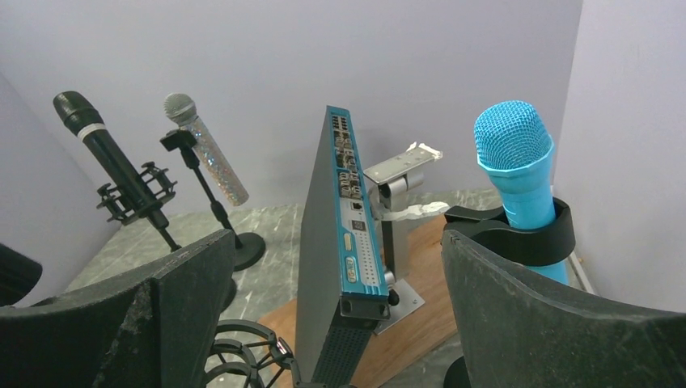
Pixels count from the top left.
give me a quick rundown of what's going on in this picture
a gripper's two dark fingers reach in from the bottom, with several microphones on stands and holders around them. in the middle there's a tall grey electronics box with a blue panel full of ports, next to a wooden board. the walls behind are plain and pale.

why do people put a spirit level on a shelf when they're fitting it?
the bubble shows whether the shelf is sitting flat or tilting to one side.

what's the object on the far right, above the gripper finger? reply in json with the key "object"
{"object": "light blue microphone"}

Estimate how far from the lens the black microphone at pixel (x=109, y=158) is. Round it.
49 centimeters

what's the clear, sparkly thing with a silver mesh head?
it's a microphone with a glittery see-through handle, held on a black stand.

